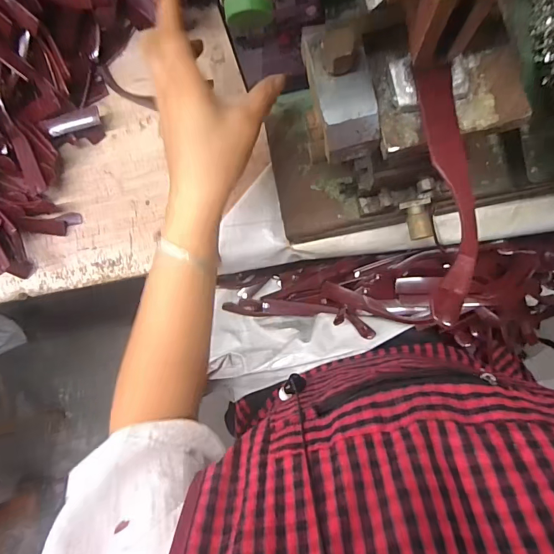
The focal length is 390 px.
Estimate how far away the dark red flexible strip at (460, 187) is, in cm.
20.0
